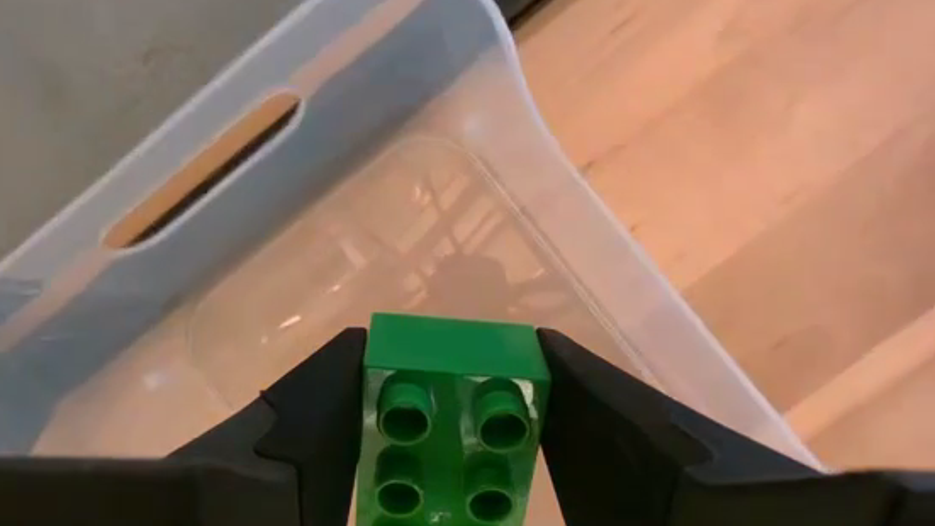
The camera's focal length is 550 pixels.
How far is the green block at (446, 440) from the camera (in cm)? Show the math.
True size ≈ 2.8 cm
Opposite edges: (364, 435), (536, 446)
Size in pixels = √((536 − 364)² + (446 − 435)²) = 172 px
Distance from the camera = focal length × true size ÷ size in pixels = 550 × 2.8 ÷ 172 = 9.0 cm
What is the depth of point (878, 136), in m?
0.17
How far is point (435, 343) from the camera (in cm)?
9.3
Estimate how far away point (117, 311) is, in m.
0.19
